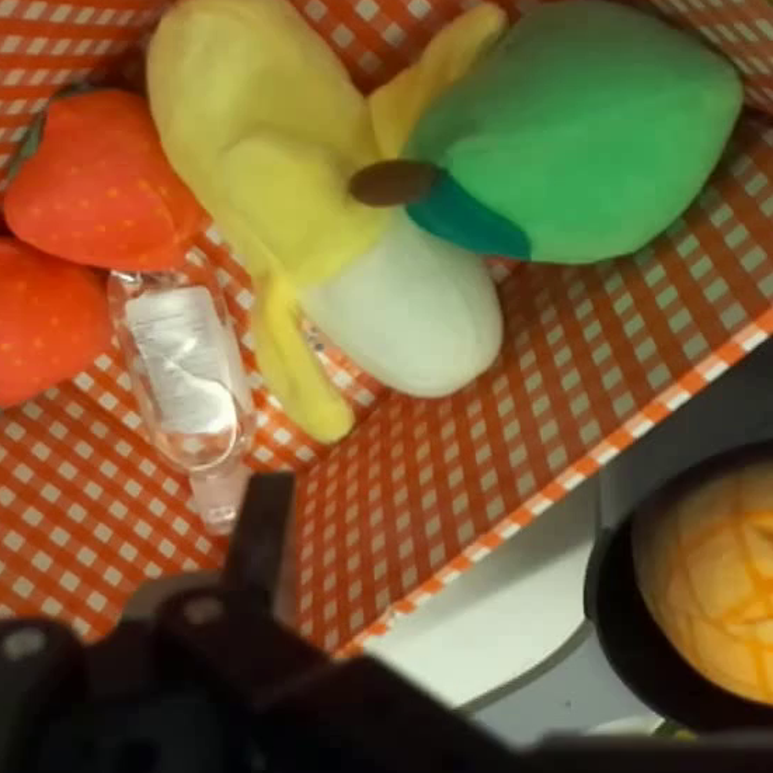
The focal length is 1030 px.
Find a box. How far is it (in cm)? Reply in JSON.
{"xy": [575, 364], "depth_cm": 26.7}
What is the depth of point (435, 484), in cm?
28.8
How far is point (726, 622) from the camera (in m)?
0.266
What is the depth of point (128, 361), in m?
0.340
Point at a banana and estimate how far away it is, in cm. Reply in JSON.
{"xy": [293, 194], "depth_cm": 24.9}
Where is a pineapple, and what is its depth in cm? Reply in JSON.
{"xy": [763, 589], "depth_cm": 25.9}
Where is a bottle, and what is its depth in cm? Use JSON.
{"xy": [190, 369], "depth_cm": 33.6}
